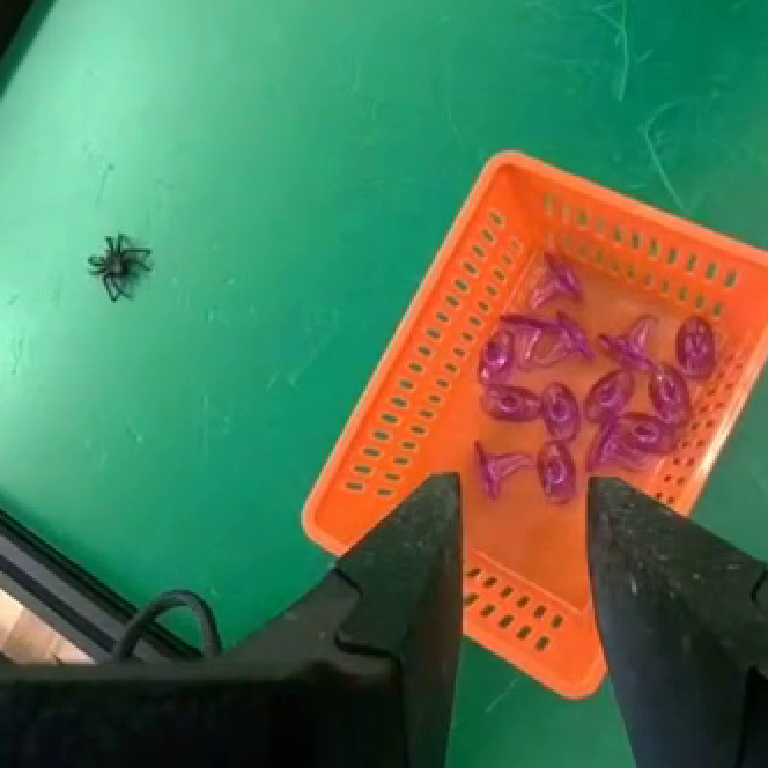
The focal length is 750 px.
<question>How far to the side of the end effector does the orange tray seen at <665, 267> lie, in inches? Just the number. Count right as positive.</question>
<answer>2.5</answer>
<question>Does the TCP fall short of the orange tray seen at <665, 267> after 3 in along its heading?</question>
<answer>Yes.</answer>
